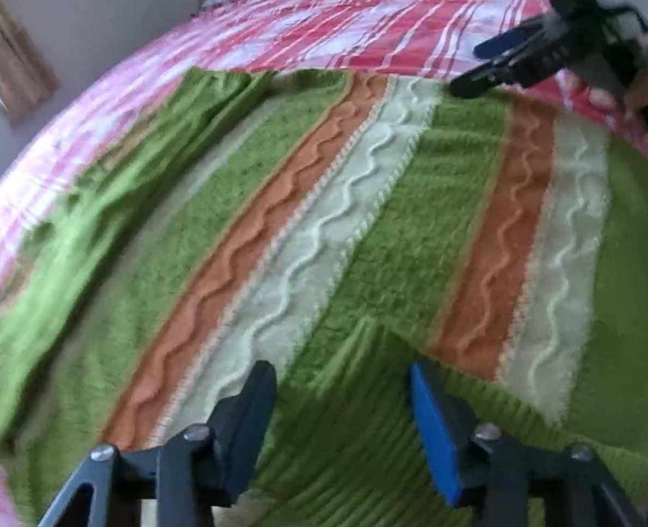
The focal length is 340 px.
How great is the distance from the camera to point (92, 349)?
0.510ft

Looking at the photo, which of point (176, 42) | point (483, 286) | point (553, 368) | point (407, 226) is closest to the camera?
point (553, 368)

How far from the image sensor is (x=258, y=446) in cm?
8.7

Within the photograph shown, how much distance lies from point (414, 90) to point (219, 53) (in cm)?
42.1

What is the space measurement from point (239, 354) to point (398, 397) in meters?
0.07

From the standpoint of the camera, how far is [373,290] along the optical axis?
14.0 cm

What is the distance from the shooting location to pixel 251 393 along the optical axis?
0.09m

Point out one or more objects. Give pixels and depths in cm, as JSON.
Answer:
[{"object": "folded-in green sleeve", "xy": [376, 458], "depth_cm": 9.9}]

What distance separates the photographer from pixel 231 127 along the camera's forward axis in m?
0.26

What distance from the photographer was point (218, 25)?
0.70 m

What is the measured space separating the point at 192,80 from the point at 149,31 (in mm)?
2265

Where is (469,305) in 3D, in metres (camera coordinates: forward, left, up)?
(0.128, -0.060, -0.017)

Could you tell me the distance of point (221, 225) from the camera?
183mm

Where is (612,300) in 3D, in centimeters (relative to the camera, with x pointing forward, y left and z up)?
(11.4, -13.6, -1.5)

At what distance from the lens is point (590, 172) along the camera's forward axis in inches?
6.01

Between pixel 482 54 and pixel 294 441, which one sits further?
pixel 482 54

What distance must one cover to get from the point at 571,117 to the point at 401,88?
5.16 inches

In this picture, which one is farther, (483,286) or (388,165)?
(388,165)
